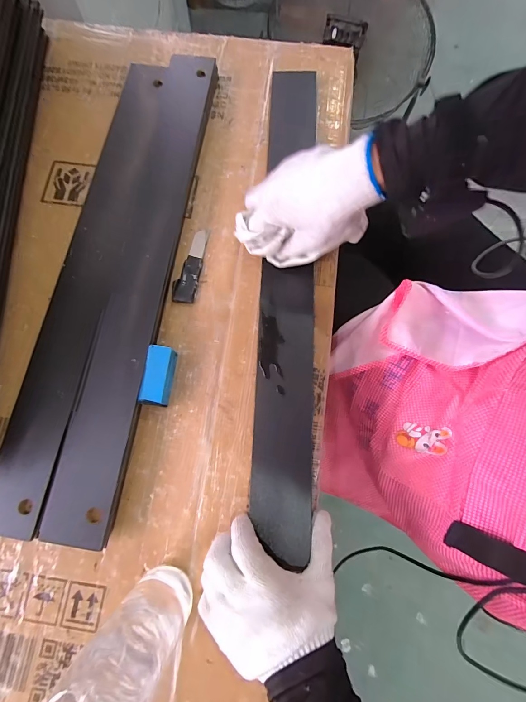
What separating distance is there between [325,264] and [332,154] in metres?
0.121

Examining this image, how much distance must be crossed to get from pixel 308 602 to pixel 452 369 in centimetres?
30.2

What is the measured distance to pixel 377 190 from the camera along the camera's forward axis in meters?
0.266

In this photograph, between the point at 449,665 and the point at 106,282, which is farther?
the point at 449,665

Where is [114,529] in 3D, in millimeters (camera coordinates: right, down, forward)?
(-148, 178, 319)

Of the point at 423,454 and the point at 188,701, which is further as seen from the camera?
the point at 423,454

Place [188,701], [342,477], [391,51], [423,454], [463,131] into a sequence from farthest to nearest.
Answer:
[391,51], [342,477], [423,454], [188,701], [463,131]

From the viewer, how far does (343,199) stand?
0.895ft

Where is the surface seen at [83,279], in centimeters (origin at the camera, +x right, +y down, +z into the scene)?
(-21.2, -8.4, 37.7)

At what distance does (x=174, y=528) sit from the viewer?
0.320m

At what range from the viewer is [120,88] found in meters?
0.444

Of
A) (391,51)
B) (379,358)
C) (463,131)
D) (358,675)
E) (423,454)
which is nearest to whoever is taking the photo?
(463,131)

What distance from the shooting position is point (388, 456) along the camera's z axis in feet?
1.292

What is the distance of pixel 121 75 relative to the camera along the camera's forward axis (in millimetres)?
446

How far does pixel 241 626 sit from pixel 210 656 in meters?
0.073

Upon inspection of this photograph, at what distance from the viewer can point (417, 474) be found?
37.9 cm

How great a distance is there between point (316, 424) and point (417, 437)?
0.135 m

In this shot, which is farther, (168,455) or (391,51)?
(391,51)

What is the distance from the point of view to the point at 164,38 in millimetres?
465

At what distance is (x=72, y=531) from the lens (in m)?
0.297

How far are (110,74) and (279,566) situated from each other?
2.097ft

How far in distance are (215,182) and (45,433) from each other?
356 millimetres

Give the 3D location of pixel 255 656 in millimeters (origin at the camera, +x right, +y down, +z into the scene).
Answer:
(-6, 246, 257)
